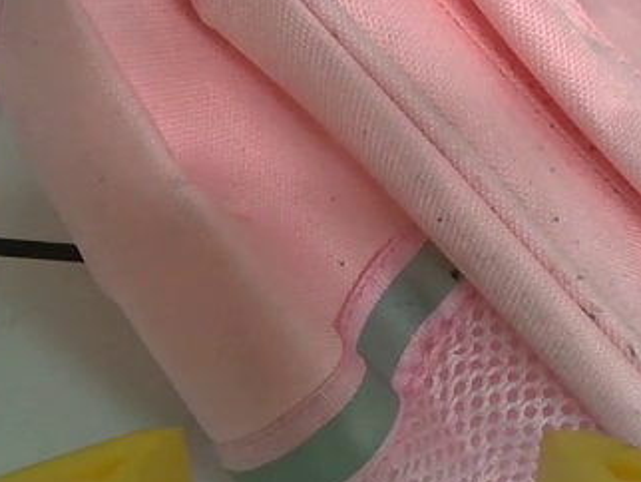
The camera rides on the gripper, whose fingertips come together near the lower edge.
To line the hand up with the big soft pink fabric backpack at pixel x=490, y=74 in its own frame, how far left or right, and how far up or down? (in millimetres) 20 to the right; 31 up
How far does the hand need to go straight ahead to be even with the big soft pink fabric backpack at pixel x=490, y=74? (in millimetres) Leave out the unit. 52
